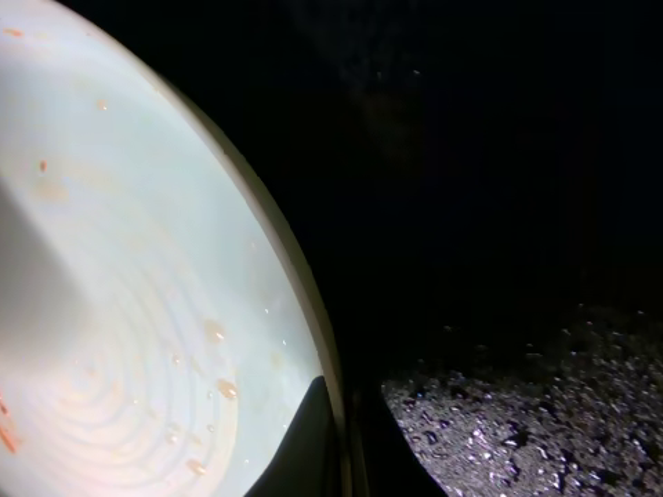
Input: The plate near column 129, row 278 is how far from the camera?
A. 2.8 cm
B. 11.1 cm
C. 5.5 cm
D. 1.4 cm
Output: B
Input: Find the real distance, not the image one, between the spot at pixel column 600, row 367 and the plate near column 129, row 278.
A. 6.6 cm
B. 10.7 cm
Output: B
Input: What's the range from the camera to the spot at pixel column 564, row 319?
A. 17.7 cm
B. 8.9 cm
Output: B
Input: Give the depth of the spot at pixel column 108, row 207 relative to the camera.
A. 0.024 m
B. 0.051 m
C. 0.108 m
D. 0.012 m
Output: C
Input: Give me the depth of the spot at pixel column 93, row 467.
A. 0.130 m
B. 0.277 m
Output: A
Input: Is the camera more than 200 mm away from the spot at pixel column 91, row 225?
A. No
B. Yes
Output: A
